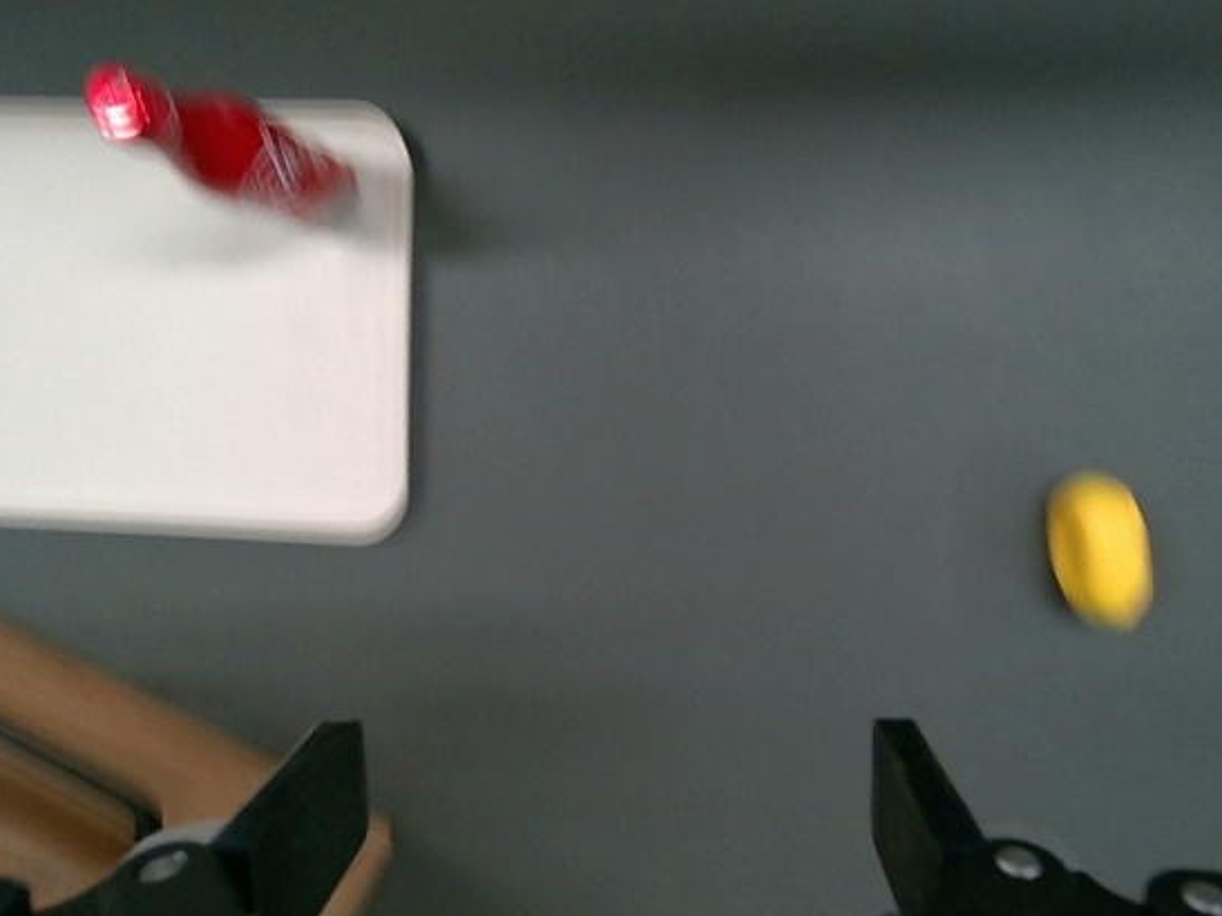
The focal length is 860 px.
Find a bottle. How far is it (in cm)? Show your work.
Position in the image: (222, 139)
Edges: (196, 180), (238, 96)
Apparent size = √((238 − 196)² + (180 − 96)²) = 94 px
Real size ≈ 4.8 cm
Distance = focal length × real size ÷ apparent size = 860 × 4.8 ÷ 94 = 43.9 cm
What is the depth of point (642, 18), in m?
0.534
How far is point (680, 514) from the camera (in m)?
0.554
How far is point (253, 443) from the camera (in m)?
0.562
